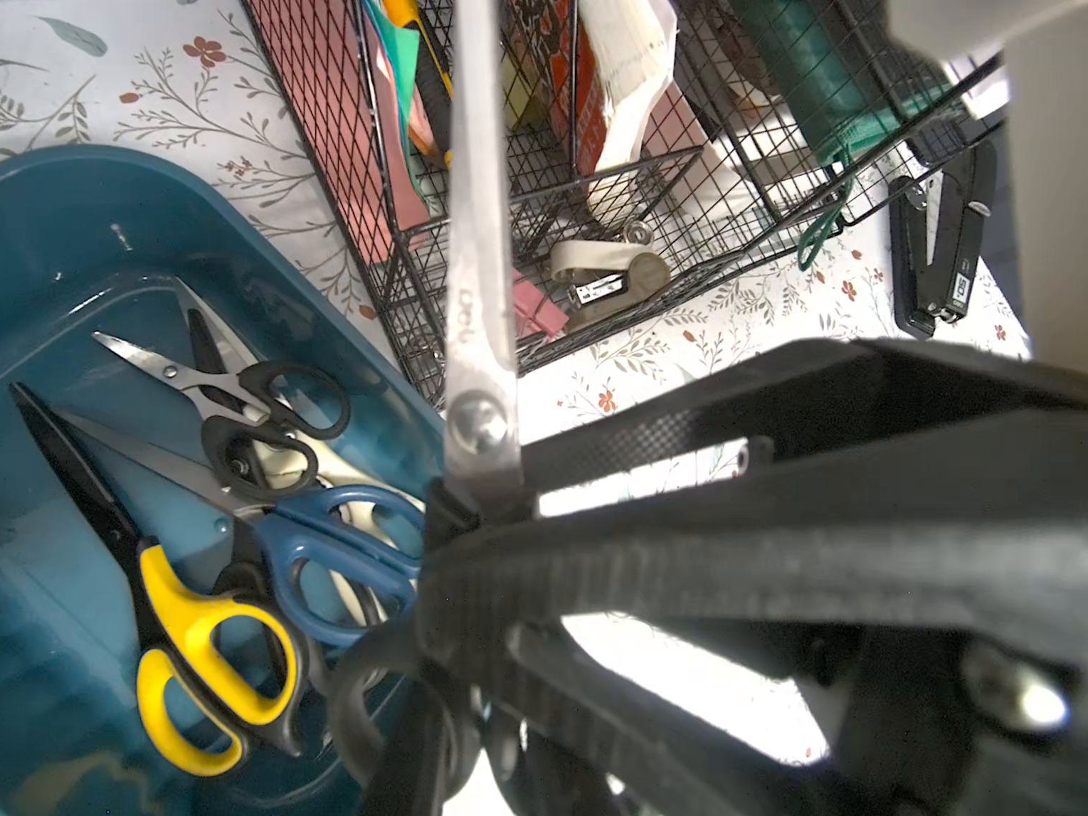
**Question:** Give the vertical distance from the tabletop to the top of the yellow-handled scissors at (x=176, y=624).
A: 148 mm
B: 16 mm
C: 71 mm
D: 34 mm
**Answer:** D

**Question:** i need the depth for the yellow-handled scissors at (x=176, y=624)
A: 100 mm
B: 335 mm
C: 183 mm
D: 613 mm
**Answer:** C

